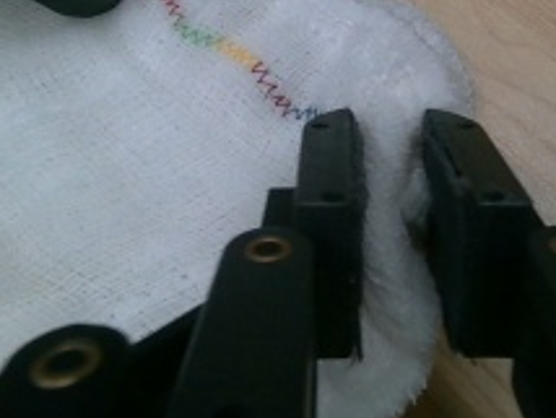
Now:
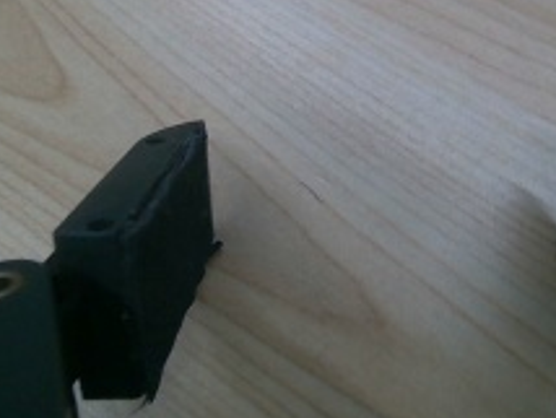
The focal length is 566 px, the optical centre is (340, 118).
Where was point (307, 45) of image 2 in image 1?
out of view
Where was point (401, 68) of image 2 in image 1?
out of view
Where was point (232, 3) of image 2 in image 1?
out of view
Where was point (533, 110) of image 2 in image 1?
out of view
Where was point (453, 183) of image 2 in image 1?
out of view
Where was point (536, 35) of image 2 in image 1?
out of view
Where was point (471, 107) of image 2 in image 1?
out of view
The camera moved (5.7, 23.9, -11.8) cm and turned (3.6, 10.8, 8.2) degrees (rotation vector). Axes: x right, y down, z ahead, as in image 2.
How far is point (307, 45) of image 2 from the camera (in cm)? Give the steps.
Same point in image 1: out of view, so can't triangulate
Estimated depth ≈ 12.9 cm
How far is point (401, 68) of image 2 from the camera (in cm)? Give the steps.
Same point in image 1: out of view, so can't triangulate
Estimated depth ≈ 12.7 cm
